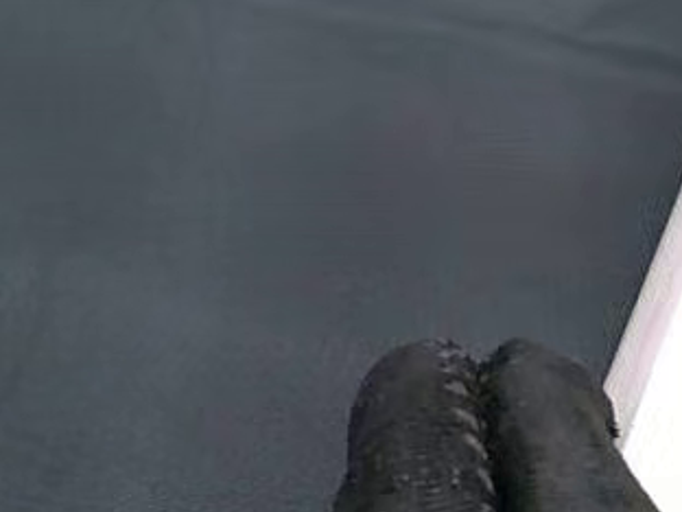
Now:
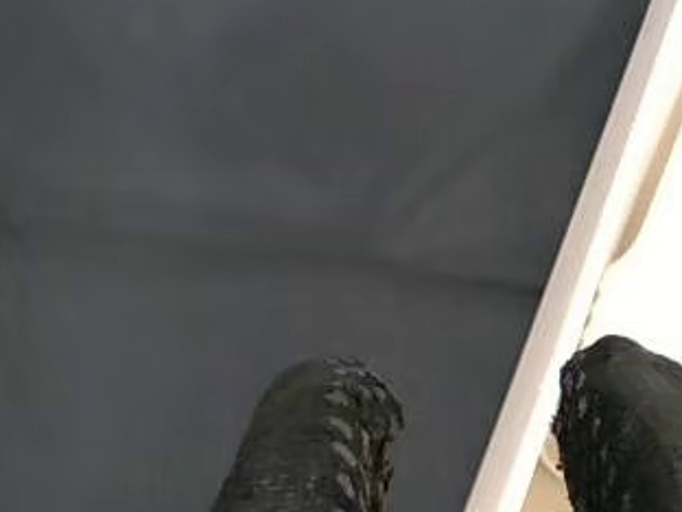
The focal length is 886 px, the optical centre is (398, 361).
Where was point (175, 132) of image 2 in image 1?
out of view
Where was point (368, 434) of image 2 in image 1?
on the gripper
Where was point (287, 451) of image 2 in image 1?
on the gripper
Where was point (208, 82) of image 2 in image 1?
out of view
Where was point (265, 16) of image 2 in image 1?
out of view
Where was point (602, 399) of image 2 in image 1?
on the gripper
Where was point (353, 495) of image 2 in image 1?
on the gripper
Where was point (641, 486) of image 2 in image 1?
on the gripper
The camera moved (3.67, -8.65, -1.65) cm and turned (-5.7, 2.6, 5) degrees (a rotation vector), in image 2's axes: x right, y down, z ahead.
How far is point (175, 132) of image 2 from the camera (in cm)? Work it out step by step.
In image 1: out of view, so can't triangulate
Depth ≈ 18.3 cm
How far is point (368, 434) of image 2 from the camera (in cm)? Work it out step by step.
In image 1: it moves with the camera, so can't triangulate
Depth ≈ 8.4 cm
